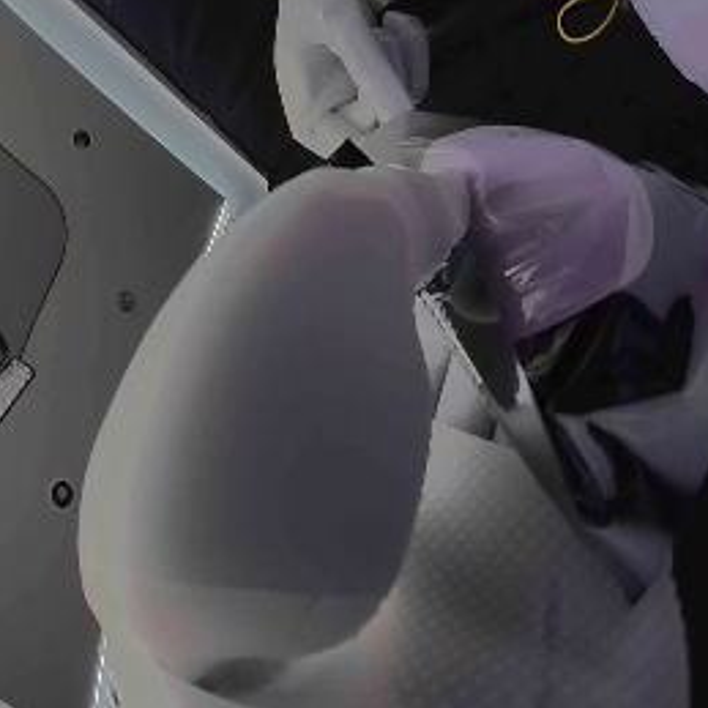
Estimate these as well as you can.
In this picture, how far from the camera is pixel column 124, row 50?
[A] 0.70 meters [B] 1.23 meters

[B] 1.23 meters

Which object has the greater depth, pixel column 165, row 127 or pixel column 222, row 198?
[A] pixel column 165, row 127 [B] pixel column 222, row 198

[B] pixel column 222, row 198

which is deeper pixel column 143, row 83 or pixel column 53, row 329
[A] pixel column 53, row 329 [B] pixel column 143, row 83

[B] pixel column 143, row 83

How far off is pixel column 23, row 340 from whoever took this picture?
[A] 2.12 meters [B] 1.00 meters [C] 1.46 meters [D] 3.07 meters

[B] 1.00 meters

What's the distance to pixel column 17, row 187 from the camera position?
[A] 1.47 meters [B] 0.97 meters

[B] 0.97 meters

